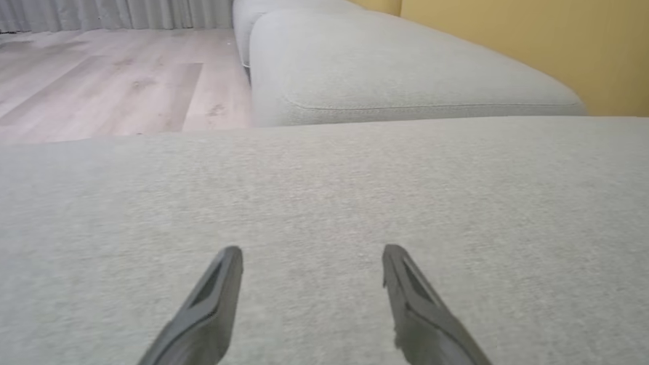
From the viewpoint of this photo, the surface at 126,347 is 5.0 inches away.
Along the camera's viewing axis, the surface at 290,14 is 47.3 inches out.
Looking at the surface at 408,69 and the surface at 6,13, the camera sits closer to the surface at 408,69.
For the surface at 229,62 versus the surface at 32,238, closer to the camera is the surface at 32,238.
